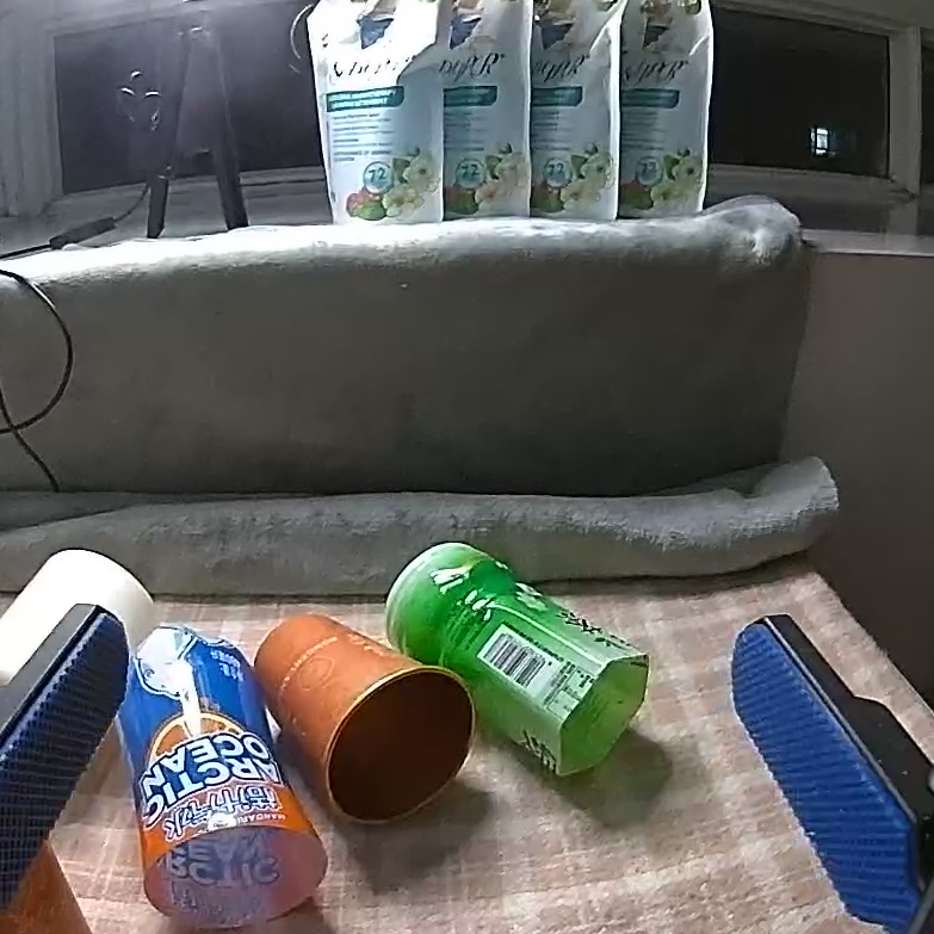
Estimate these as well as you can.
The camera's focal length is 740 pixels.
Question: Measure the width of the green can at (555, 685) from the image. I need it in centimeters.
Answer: about 6 centimeters

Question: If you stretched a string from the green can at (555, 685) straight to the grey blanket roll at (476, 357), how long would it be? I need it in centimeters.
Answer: about 21 centimeters

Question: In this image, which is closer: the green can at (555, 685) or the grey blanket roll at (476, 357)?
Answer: the green can

